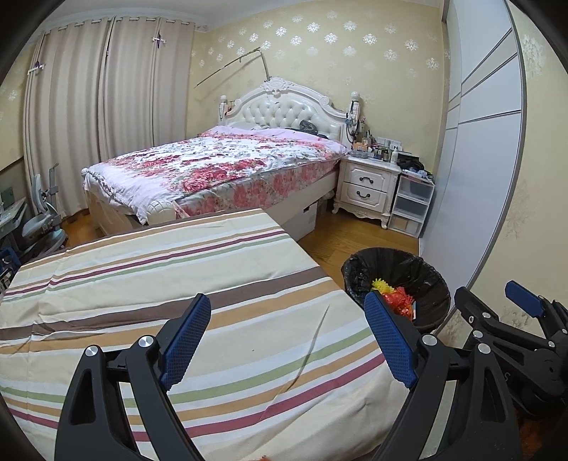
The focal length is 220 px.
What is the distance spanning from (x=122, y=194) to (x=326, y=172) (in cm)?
139.5

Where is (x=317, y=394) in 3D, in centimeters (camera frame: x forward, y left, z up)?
(17.9, -3.1, -15.9)

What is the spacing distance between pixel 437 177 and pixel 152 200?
2.03 m

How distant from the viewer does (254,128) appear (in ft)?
7.28

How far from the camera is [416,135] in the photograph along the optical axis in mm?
1677

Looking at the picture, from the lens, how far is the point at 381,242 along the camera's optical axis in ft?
5.41

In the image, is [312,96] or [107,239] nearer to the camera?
[107,239]

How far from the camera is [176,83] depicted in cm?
226.6

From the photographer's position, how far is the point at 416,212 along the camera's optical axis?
1.67m

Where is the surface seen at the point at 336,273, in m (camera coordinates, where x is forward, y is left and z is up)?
(1.320, -0.303, -0.217)

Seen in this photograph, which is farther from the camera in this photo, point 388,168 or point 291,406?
point 388,168

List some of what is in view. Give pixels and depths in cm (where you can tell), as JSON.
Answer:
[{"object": "chair", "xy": [43, 220]}, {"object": "striped cloth", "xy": [178, 284], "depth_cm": 30.3}, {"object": "bin", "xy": [398, 261], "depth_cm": 54.5}]

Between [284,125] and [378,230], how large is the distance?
5.033 feet

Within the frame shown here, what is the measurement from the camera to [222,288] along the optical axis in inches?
12.04

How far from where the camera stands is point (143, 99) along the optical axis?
6.432 feet

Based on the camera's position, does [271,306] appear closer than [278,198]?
Yes

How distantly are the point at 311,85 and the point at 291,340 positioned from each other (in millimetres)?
2510

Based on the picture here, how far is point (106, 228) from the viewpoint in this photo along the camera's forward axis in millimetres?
1310
